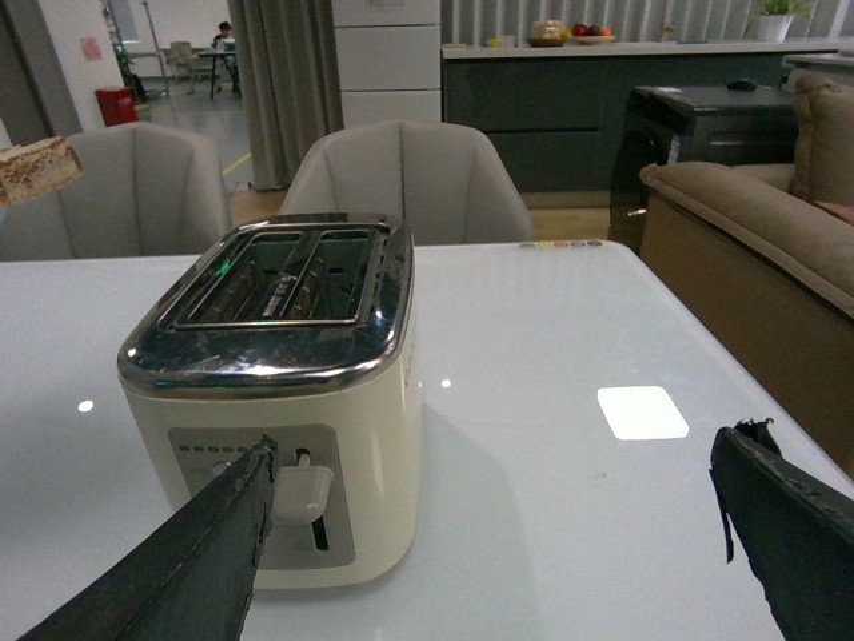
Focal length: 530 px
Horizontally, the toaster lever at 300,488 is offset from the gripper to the left.
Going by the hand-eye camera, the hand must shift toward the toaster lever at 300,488 down.
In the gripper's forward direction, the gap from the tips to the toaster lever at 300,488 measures 102 mm.
